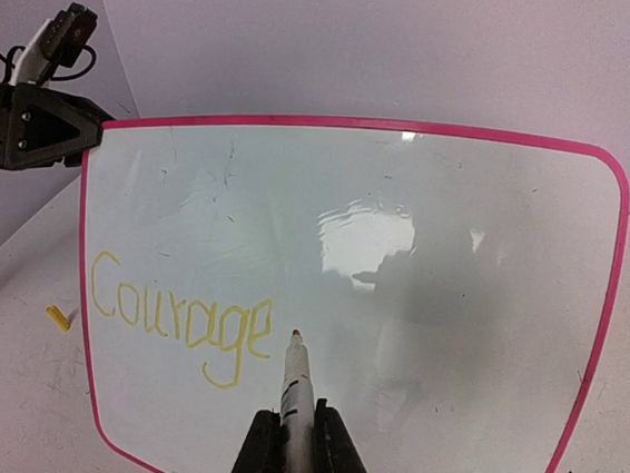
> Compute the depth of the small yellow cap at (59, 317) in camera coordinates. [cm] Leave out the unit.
39.8
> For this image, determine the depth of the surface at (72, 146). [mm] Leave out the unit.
231
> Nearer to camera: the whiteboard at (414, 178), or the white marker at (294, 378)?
white marker
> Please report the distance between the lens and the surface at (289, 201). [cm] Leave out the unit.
19.5
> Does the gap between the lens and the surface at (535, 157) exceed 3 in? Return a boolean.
True
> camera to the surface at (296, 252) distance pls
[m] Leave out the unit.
0.199
